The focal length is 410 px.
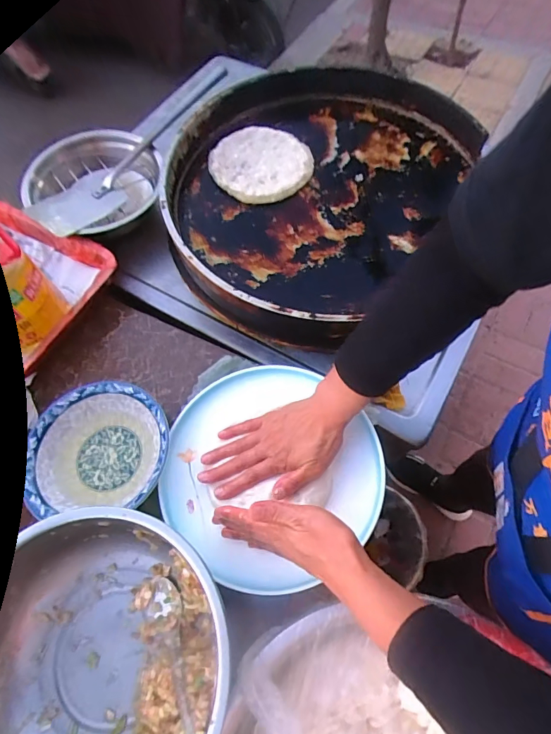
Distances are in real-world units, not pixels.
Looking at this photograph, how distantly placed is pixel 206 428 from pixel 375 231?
1.384 feet

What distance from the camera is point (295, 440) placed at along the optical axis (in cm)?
46.6

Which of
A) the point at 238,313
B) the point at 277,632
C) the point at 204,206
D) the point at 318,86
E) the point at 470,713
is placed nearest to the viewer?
the point at 470,713

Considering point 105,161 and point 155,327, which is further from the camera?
point 105,161

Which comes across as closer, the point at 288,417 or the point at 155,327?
the point at 288,417

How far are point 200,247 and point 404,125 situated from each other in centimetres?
46.8

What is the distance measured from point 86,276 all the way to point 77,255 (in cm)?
3.7

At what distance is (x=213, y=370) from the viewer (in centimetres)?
56.4

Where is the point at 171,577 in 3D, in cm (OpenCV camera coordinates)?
(-11.5, 23.3, 45.8)

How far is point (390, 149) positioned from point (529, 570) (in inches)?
27.76

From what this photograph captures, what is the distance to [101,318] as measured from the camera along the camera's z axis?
0.642 m

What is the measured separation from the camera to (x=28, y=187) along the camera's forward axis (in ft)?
2.180

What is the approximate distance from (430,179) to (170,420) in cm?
60.6

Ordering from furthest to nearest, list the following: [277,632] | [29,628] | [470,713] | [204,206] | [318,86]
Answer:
[318,86]
[204,206]
[29,628]
[277,632]
[470,713]

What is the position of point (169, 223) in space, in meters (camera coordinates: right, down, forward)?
(-0.160, -0.216, 0.626)

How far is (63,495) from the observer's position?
49.3 cm

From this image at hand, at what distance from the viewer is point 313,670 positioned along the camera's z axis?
0.410 meters

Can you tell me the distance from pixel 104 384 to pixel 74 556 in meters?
0.199

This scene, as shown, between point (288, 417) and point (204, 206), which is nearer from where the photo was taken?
point (288, 417)

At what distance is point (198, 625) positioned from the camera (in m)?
0.436

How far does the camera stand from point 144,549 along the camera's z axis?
1.537ft

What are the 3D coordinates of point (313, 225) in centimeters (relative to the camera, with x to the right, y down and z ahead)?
(6.4, -23.4, 68.6)

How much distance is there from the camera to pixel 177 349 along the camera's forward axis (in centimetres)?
60.3
